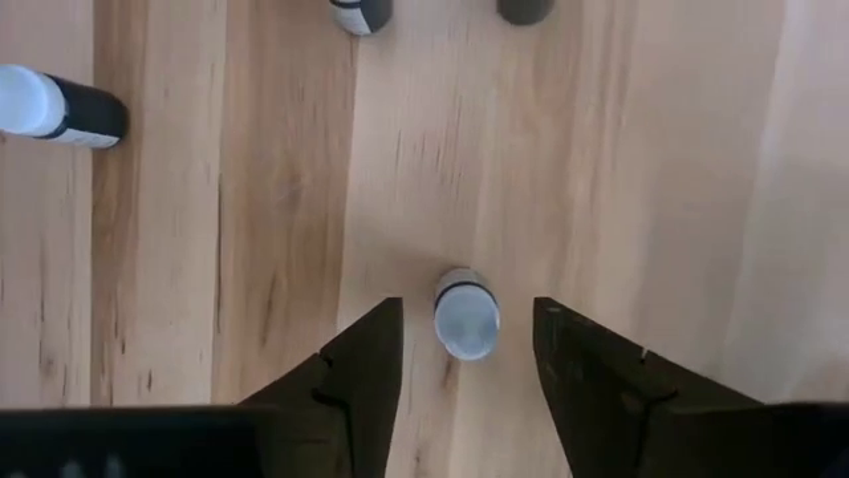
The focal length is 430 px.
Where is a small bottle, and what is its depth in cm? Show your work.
Pixel: (57, 110)
Opposite edges: (56, 141), (67, 80)
Size in the image = sqrt((67 - 56)^2 + (141 - 80)^2) = 62 px
Actual size: about 1.8 cm
Depth = focal length * actual size / size in the image = 430 * 1.8 / 62 = 12.5 cm
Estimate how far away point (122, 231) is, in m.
0.146
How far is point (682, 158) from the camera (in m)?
0.140
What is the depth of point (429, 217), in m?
0.144
